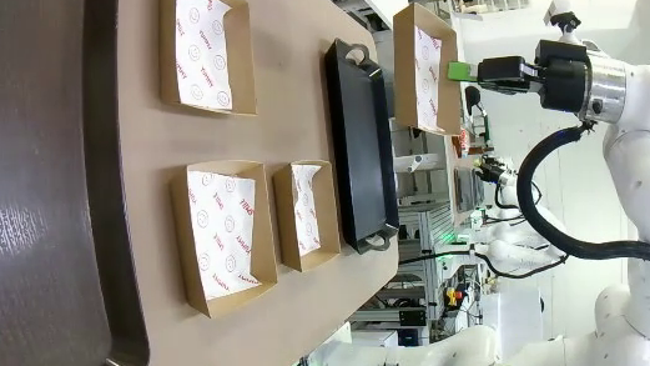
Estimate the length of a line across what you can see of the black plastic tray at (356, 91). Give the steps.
Actual size: about 41.5 cm
Edges: (352, 45), (373, 249)
Size in pixels = sqrt((373 - 352)^2 + (249 - 45)^2) = 205 px
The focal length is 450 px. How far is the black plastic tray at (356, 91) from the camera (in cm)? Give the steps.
Depth = focal length * actual size / size in pixels = 450 * 41.5 / 205 = 91.1 cm
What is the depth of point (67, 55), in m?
0.280
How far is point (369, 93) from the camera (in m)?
0.954
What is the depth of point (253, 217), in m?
0.522
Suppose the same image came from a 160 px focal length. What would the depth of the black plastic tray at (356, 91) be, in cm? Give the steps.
Depth = focal length * actual size / size in pixels = 160 * 41.5 / 205 = 32.4 cm
